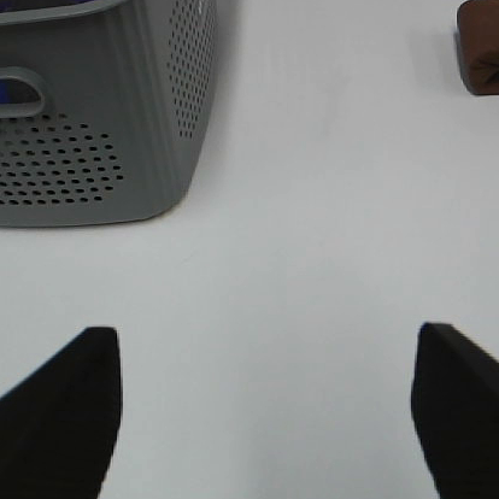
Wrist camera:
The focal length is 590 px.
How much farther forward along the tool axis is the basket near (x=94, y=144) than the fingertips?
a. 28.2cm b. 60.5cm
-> a.
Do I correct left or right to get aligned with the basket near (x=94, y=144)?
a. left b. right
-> a.
